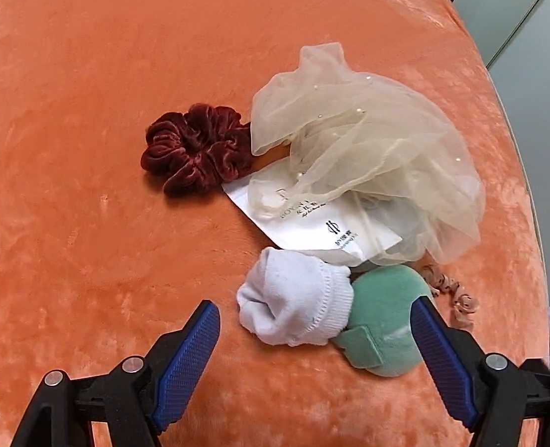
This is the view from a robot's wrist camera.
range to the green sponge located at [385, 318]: 16.5 cm
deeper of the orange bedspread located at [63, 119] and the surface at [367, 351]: the orange bedspread located at [63, 119]
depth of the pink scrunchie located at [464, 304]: 20.8 cm
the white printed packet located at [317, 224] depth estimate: 18.5 cm
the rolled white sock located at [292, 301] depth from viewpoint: 14.3 cm
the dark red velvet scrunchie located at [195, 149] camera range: 21.3 cm
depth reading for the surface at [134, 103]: 22.7 cm
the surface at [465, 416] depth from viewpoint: 5.7 cm
